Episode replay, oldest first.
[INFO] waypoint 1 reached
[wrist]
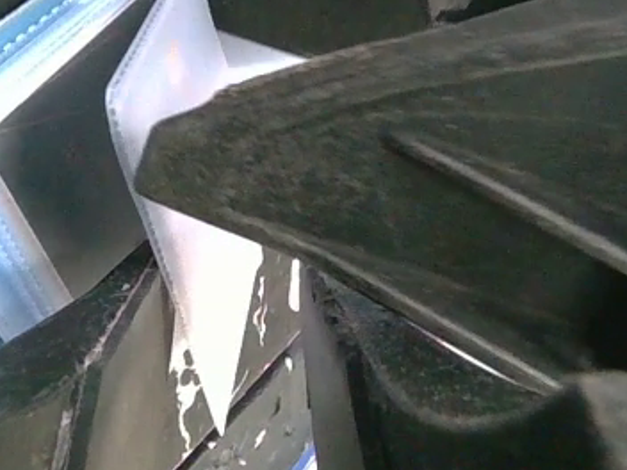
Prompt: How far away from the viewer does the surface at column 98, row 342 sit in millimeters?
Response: Looks like 90 mm.

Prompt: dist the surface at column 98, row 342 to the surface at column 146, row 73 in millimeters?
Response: It comes to 52 mm.

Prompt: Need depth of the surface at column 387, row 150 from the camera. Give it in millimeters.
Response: Approximately 93 mm.

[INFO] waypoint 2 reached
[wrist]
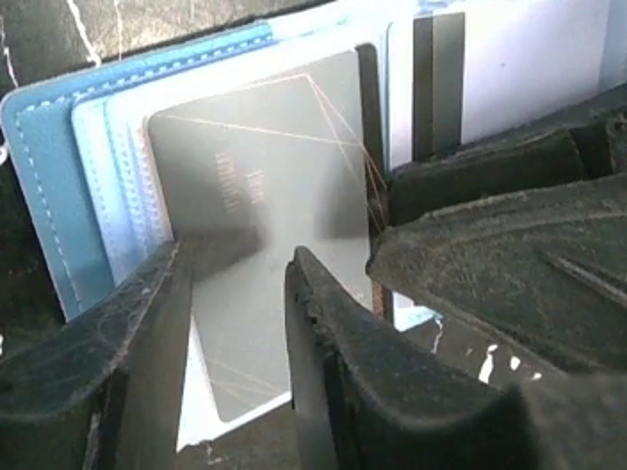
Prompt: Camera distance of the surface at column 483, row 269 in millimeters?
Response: Maybe 151 mm.

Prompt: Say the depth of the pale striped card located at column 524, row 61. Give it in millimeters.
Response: 176 mm, roughly.

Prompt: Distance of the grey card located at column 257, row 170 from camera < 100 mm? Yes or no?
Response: no

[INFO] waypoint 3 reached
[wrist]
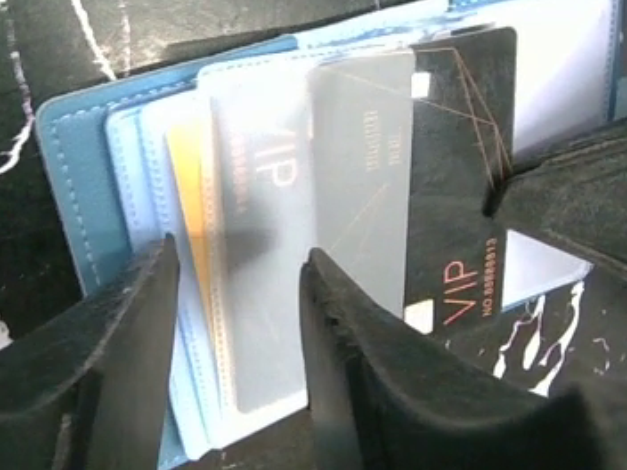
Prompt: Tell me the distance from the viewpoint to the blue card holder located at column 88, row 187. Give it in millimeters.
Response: I'd say 140 mm.

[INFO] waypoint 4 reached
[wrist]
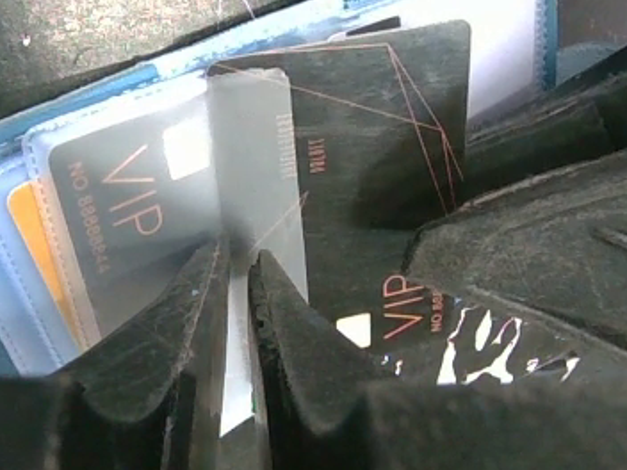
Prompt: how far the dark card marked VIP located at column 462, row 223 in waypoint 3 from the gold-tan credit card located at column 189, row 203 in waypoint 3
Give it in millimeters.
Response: About 77 mm.

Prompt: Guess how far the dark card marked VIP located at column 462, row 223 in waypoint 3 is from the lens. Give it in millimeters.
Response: The depth is 189 mm.

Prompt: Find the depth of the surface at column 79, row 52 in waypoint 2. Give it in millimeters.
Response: Depth: 128 mm.

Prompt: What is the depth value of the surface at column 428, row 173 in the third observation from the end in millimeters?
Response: 173 mm, roughly.

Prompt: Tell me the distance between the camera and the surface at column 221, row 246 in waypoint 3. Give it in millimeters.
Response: Maybe 155 mm.

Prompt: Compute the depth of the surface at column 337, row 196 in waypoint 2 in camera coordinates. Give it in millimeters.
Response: 167 mm.

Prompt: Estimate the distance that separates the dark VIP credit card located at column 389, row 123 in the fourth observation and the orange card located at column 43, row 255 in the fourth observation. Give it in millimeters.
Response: Straight line: 75 mm.

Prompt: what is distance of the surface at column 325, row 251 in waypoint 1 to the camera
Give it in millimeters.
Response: About 103 mm from the camera.

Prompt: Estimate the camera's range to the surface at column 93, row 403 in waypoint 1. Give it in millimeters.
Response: Roughly 75 mm.

